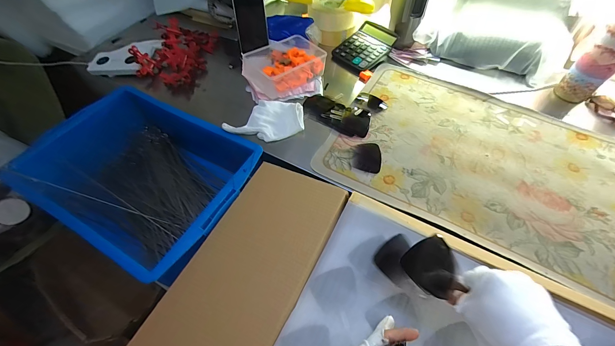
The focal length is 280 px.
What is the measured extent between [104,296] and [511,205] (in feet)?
4.126

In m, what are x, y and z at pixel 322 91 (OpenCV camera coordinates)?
(0.036, -0.198, 0.677)

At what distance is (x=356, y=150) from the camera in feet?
1.863

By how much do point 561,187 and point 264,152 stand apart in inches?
22.32

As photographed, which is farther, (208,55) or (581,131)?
(208,55)

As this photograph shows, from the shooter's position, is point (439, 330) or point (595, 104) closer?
point (439, 330)

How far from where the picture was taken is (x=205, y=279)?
448 millimetres

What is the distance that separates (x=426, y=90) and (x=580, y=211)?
0.380 m

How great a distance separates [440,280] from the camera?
344 millimetres

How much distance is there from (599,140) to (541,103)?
0.168 metres

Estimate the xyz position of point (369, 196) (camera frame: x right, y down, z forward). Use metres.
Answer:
(0.111, 0.043, 0.500)

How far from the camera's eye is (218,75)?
77.6 cm

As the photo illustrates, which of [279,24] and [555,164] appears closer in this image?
[555,164]

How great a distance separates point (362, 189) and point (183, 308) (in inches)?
13.69

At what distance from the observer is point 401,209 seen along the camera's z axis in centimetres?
49.0

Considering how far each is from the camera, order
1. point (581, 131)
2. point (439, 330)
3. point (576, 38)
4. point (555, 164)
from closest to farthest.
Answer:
point (439, 330) → point (555, 164) → point (581, 131) → point (576, 38)

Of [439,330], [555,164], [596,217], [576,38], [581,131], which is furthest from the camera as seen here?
[576,38]

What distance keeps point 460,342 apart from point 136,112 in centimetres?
81.4

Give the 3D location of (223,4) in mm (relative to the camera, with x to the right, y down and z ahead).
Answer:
(-252, -505, 841)

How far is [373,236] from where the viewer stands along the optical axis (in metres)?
0.461

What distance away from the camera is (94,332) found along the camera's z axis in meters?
1.001

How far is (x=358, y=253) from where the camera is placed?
45.6cm

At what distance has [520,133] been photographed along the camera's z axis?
59.6 cm
